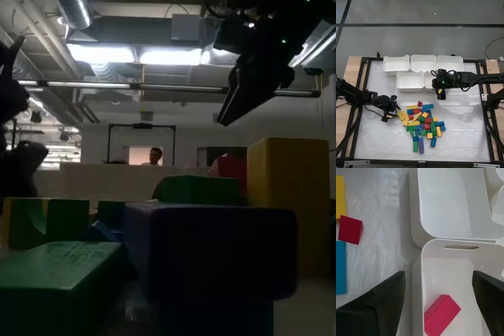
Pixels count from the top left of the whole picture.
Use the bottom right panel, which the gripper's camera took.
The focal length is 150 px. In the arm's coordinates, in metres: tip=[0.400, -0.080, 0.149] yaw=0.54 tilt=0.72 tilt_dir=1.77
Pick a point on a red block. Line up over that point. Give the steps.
Red block: at (442, 312)
Going straight down, the gripper lands at: (418, 286)
Gap right in the picture ≈ 0.050 m
Gap up in the picture ≈ -0.032 m
Picture right, in the arm's axes = (cos(yaw), sin(yaw)) = (cos(0.54), sin(0.54)) = (0.858, 0.514)
Picture up, in the arm's axes = (-sin(yaw), cos(yaw)) = (-0.514, 0.858)
Move = gap right × picture right + gap up × picture up = 0.050 × (0.858, 0.514) + (-0.032) × (-0.514, 0.858) = (0.059, -0.002) m
New position = tip + move = (0.400, -0.080) + (0.059, -0.002) = (0.459, -0.082) m
Distance to move = √(0.059² + (-0.002)²) = 0.059 m
Already lined up (within 0.02 m)? 0.059 ≥ 0.02, so no
